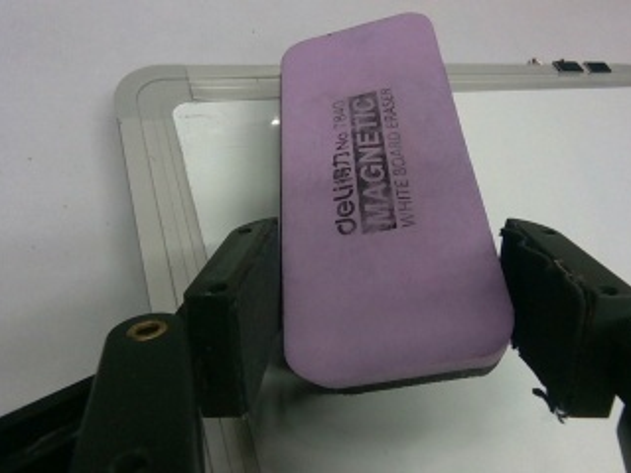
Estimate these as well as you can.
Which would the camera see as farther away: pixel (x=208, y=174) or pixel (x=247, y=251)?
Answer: pixel (x=208, y=174)
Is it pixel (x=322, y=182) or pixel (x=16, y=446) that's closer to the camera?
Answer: pixel (x=16, y=446)
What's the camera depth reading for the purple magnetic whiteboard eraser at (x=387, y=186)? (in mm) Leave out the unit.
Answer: 95
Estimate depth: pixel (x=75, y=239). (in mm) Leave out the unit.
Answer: 133
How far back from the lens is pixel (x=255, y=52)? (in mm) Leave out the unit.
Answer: 192
